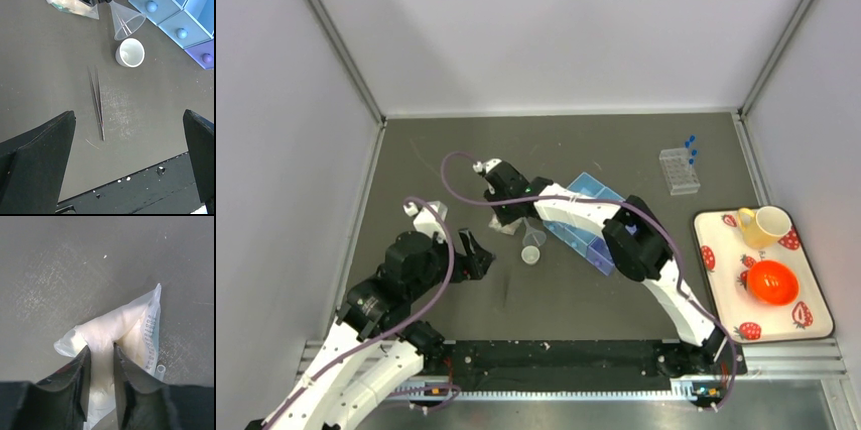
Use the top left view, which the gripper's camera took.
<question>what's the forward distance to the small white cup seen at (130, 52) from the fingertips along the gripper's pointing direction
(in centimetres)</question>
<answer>19.0</answer>
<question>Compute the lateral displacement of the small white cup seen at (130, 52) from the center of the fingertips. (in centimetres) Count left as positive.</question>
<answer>-0.3</answer>
